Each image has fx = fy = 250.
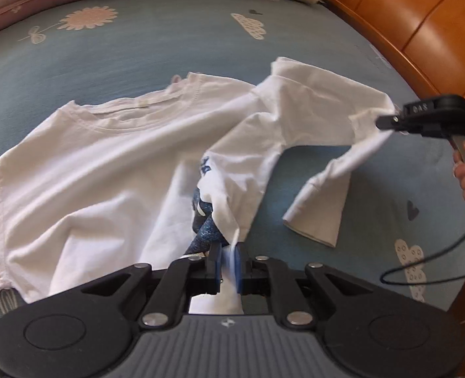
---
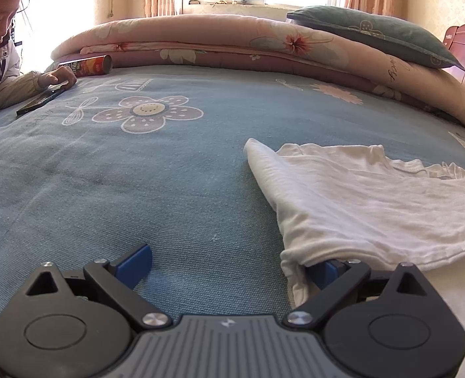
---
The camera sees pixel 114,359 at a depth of 1.7 inches.
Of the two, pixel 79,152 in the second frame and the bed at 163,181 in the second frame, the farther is pixel 79,152 in the second frame.
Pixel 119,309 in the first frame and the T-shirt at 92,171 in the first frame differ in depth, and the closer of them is pixel 119,309 in the first frame.
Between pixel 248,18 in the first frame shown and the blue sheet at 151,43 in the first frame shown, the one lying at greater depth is pixel 248,18 in the first frame shown.
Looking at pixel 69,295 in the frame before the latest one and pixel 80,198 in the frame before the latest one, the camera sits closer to pixel 69,295 in the frame before the latest one.
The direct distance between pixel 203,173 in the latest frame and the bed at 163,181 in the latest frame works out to 1.5 inches.
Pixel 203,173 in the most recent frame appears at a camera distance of 8.8 inches.
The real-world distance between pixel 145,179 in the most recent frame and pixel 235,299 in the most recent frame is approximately 5.4 inches.
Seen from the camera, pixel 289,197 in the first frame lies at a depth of 12.0 inches.
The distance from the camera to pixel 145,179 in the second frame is 8.4 inches.
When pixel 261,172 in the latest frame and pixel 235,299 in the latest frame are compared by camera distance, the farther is pixel 261,172 in the latest frame.
